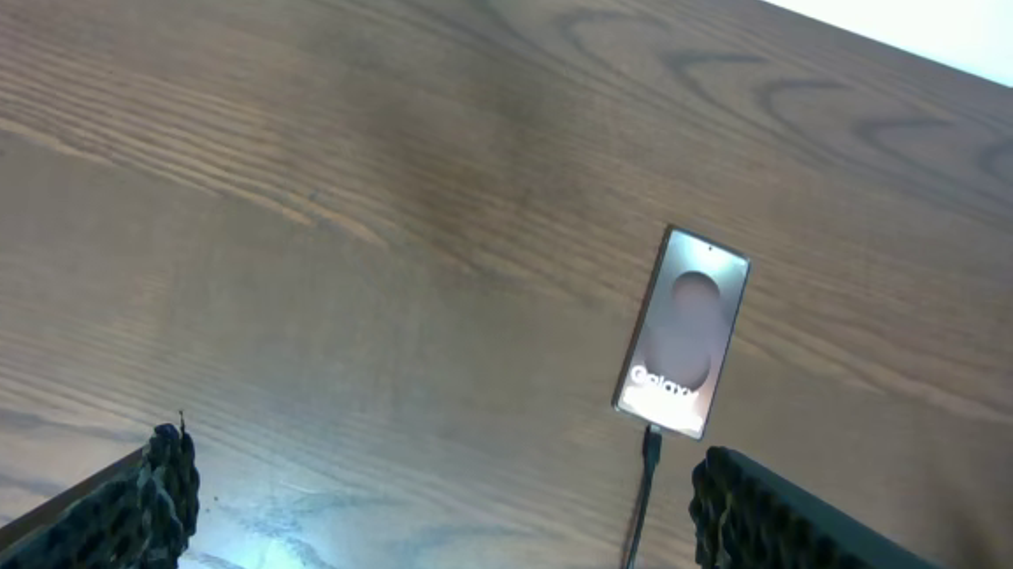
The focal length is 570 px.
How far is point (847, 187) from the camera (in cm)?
52.9
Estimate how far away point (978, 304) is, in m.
0.523
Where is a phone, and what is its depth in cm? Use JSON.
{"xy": [694, 292], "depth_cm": 47.6}
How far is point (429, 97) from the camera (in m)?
0.489
